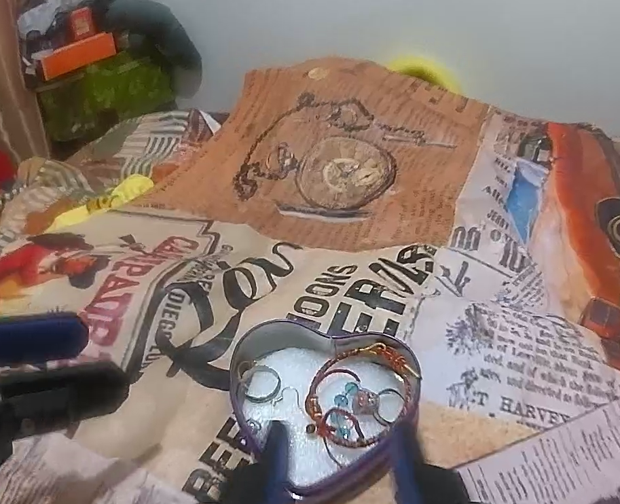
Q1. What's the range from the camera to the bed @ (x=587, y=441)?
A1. About 19.0 cm.

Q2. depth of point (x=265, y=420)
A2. About 19.2 cm.

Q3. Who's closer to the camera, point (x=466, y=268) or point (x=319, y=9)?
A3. Point (x=466, y=268).

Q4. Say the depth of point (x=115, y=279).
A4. About 31.6 cm.

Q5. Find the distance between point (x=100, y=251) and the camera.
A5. About 36.8 cm.

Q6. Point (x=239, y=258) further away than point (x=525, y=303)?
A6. Yes.

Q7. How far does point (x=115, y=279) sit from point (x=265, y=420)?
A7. About 19.4 cm.

